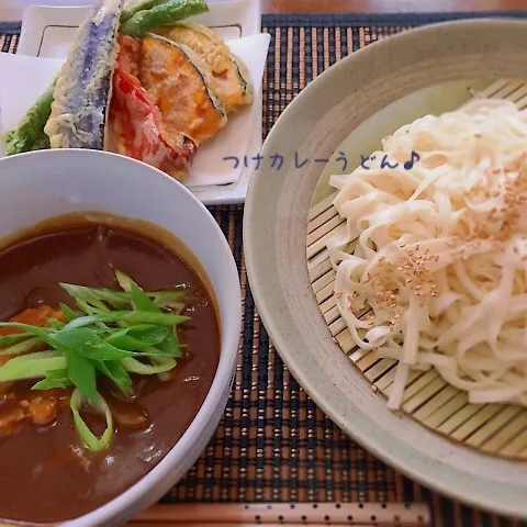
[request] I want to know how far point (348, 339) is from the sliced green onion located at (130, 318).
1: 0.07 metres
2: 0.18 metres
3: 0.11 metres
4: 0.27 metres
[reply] 3: 0.11 metres
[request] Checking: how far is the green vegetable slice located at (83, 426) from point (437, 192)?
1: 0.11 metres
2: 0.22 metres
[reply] 2: 0.22 metres
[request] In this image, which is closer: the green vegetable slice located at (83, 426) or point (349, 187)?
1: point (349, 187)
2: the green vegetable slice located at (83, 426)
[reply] 2: the green vegetable slice located at (83, 426)
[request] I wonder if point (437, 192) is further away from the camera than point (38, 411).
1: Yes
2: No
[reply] 1: Yes
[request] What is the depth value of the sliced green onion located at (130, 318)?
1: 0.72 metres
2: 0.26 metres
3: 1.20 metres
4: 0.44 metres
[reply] 4: 0.44 metres
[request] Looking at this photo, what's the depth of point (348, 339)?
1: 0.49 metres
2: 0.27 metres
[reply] 1: 0.49 metres
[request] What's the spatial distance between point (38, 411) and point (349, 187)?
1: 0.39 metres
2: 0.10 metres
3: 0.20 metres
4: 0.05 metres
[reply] 3: 0.20 metres
